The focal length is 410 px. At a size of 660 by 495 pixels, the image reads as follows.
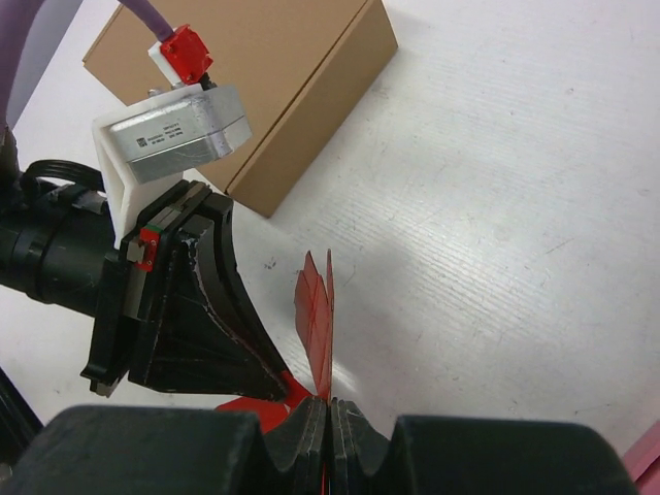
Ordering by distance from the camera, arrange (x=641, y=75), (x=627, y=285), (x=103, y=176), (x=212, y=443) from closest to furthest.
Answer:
(x=212, y=443)
(x=103, y=176)
(x=627, y=285)
(x=641, y=75)

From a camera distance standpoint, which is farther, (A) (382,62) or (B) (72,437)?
(A) (382,62)

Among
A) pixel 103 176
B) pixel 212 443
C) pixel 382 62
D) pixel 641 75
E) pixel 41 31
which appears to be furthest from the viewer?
pixel 41 31

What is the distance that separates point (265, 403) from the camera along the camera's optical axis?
23.5cm

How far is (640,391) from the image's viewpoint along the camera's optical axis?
225mm

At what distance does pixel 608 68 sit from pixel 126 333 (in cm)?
33.5

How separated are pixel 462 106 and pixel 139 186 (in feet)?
0.787

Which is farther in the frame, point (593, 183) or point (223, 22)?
point (223, 22)

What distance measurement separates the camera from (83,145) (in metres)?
0.482

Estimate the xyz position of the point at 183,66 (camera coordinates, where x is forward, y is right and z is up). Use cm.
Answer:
(16.0, -5.8, 7.2)

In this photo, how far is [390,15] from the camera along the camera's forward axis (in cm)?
34.5

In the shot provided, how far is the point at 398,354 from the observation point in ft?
0.929

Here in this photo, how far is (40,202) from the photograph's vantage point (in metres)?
0.194

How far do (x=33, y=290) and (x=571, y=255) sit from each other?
0.979ft

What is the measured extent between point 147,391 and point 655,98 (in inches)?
17.61

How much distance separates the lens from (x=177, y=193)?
19.8 cm

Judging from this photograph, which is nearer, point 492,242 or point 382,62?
point 492,242

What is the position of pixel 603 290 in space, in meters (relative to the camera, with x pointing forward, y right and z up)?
(0.243, 0.167, -0.027)

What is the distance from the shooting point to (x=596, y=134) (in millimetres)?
263

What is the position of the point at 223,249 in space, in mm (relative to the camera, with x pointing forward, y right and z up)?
(209, -54, -1)

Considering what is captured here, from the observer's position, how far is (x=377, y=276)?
0.988 ft

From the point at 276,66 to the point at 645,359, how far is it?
0.304 m

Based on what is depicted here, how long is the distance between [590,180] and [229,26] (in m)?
0.293
